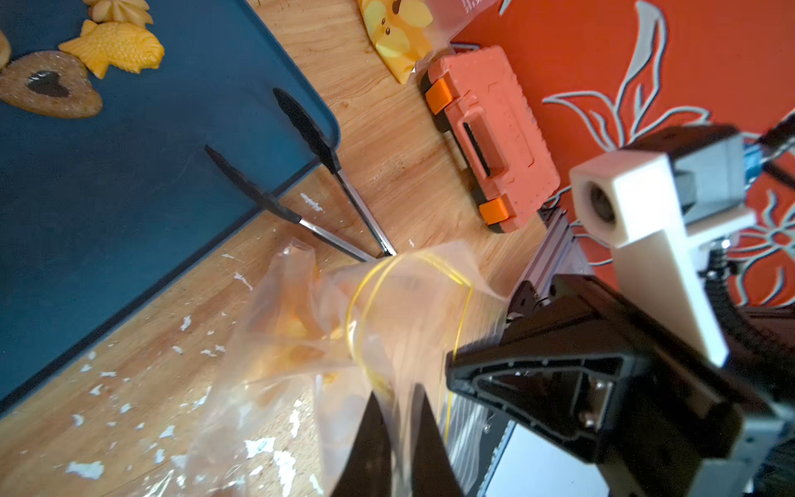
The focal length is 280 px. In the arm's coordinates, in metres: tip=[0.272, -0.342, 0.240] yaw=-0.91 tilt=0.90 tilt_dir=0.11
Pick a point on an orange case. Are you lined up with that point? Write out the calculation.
Orange case: pixel (490, 132)
Where the gripper would land if it went straight down: (280, 346)
Gap right in the picture ~ 0.261 m
Gap up in the picture ~ 0.282 m
Picture right, in the arm's axes = (cos(yaw), sin(yaw)) = (cos(-0.91), sin(-0.91)) = (0.614, -0.790)
Picture up, in the arm's axes = (-sin(yaw), cos(yaw)) = (0.790, 0.614)
Move = gap right * picture right + gap up * picture up = 0.261 * (0.614, -0.790) + 0.282 * (0.790, 0.614) = (0.383, -0.033) m
New position = tip + move = (0.272, -0.342) + (0.383, -0.033) = (0.655, -0.375) m
Length of the move = sqrt(0.383**2 + (-0.033)**2) = 0.384 m
Lined up (within 0.02 m)? 0.384 >= 0.02, so no
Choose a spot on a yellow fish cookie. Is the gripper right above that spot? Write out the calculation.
Yellow fish cookie: pixel (115, 49)
Where the gripper would land if it went straight down: (280, 346)
Gap right in the picture ~ -0.153 m
Gap up in the picture ~ 0.223 m
Picture right, in the arm's axes = (cos(yaw), sin(yaw)) = (cos(-0.91), sin(-0.91)) = (0.614, -0.790)
Picture up, in the arm's axes = (-sin(yaw), cos(yaw)) = (0.790, 0.614)
Move = gap right * picture right + gap up * picture up = -0.153 * (0.614, -0.790) + 0.223 * (0.790, 0.614) = (0.082, 0.258) m
New position = tip + move = (0.272, -0.342) + (0.082, 0.258) = (0.354, -0.084) m
Length of the move = sqrt(0.082**2 + 0.258**2) = 0.271 m
Lined up (within 0.02 m)? 0.271 >= 0.02, so no
